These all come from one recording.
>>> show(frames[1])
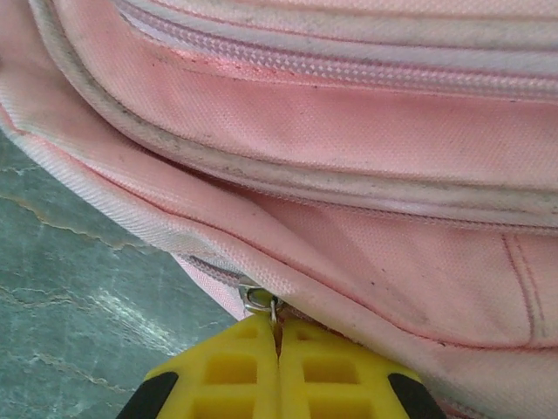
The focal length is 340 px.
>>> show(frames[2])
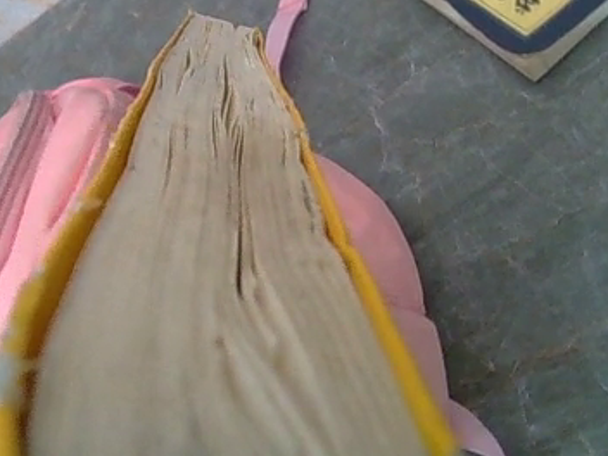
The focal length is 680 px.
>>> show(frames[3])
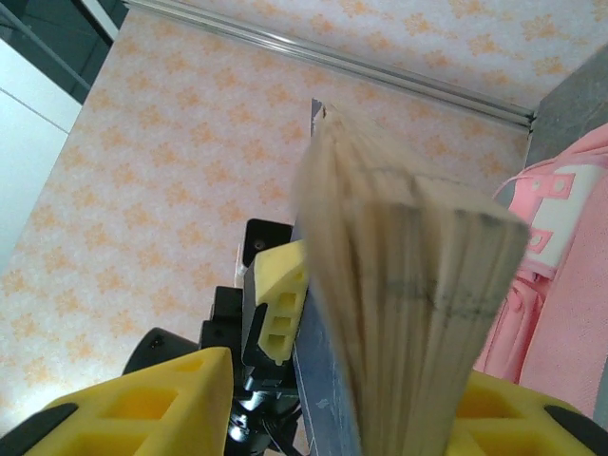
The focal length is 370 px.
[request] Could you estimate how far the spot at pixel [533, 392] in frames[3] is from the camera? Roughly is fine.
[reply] 7 cm.
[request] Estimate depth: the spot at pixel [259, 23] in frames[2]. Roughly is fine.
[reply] 50 cm.
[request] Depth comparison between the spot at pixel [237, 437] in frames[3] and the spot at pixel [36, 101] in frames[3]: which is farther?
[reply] The spot at pixel [36, 101] in frames[3].
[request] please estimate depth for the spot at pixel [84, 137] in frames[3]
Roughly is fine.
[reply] 81 cm.
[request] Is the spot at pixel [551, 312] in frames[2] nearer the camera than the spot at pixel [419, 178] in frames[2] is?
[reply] Yes.
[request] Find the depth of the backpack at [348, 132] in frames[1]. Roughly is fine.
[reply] 8 cm.
